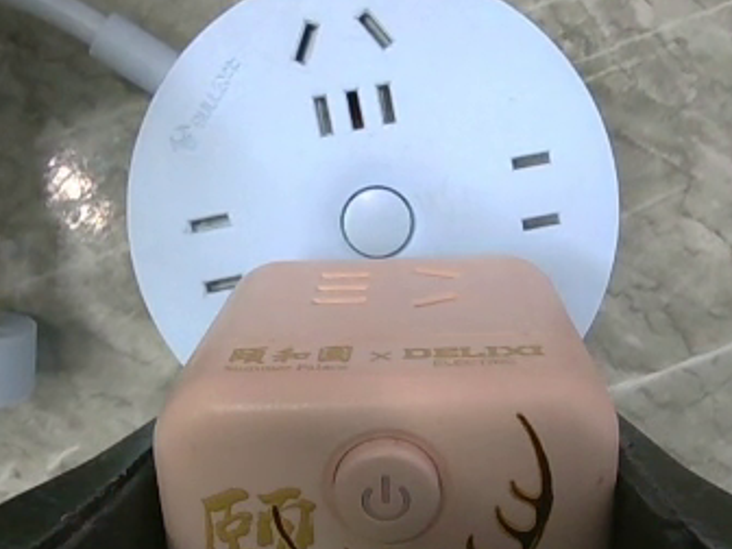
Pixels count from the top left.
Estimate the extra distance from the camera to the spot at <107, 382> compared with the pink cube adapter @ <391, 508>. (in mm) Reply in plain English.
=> That's about 109 mm.
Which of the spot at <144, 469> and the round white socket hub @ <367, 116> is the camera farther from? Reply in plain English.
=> It would be the round white socket hub @ <367, 116>.
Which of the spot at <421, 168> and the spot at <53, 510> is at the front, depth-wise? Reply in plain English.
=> Going with the spot at <53, 510>.
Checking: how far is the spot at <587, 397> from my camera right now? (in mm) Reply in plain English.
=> It's roughly 99 mm from the lens.
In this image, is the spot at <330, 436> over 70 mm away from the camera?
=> Yes
